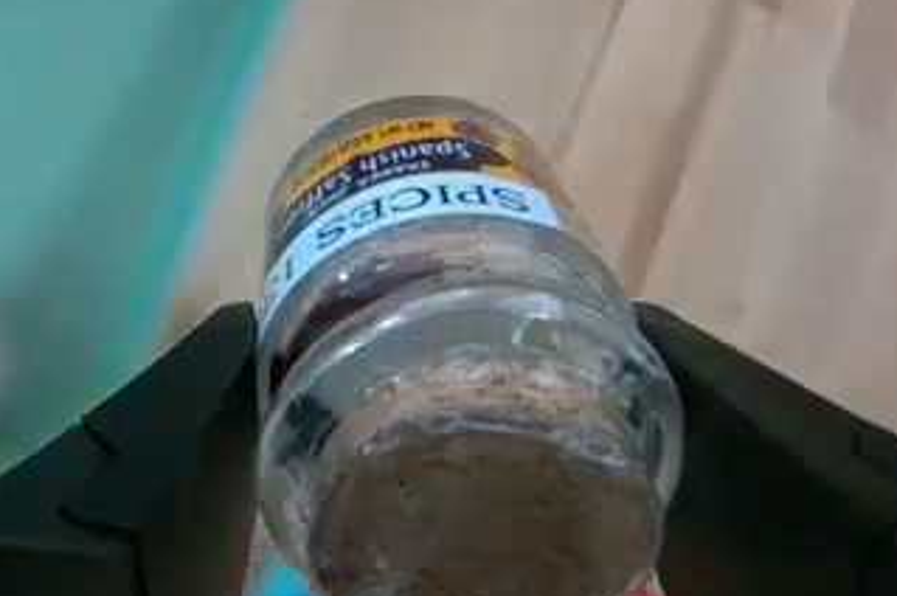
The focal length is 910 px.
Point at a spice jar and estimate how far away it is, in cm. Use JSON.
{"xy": [470, 400], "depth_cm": 7.1}
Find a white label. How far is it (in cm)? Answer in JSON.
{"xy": [456, 192], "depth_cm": 9.2}
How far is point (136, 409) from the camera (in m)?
0.077
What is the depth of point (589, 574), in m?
0.075
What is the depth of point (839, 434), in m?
0.072
